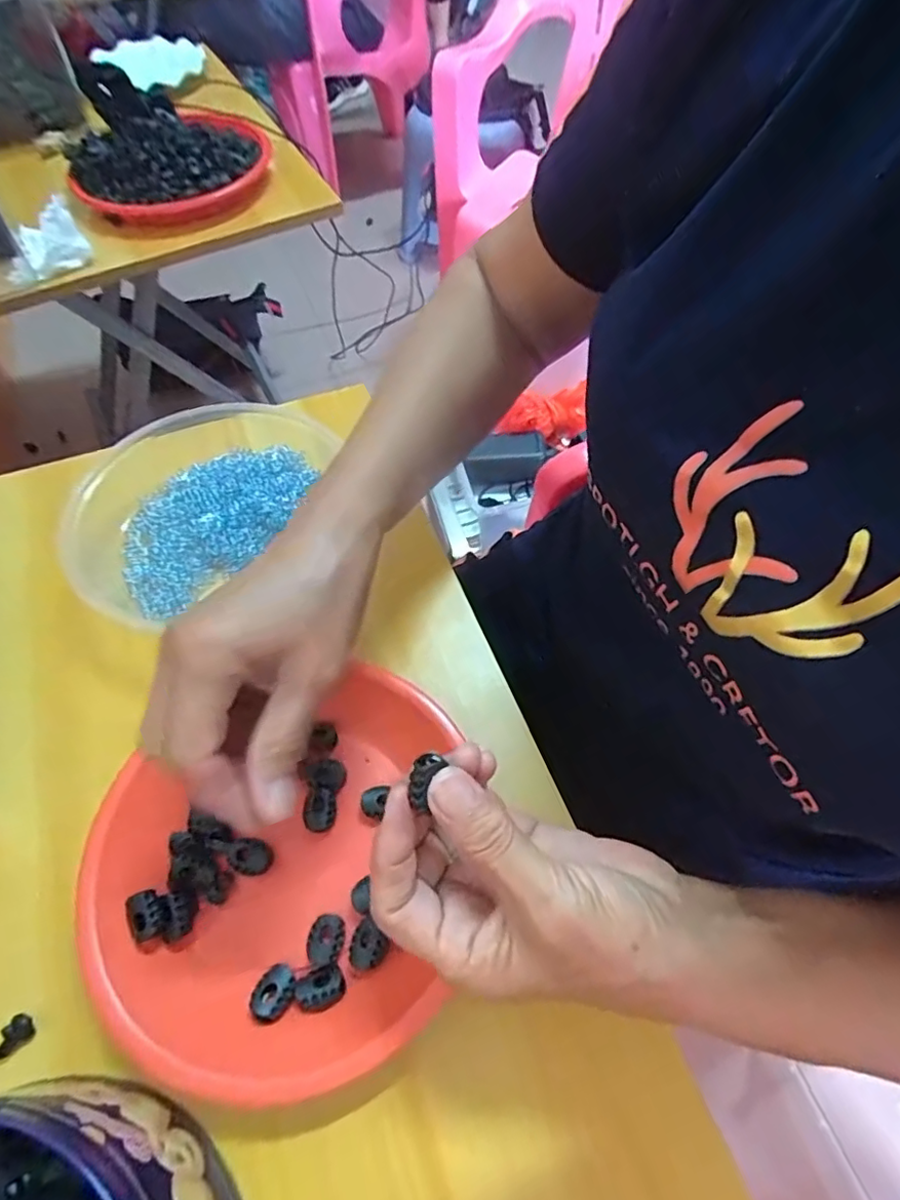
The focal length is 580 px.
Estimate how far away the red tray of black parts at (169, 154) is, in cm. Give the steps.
Edges: (67, 161), (271, 161)
True span ≈ 25.5 cm
Span in the image = 271 − 67 = 204 px
Distance from the camera = focal length × true span ÷ span in the image = 580 × 25.5 ÷ 204 = 72.5 cm
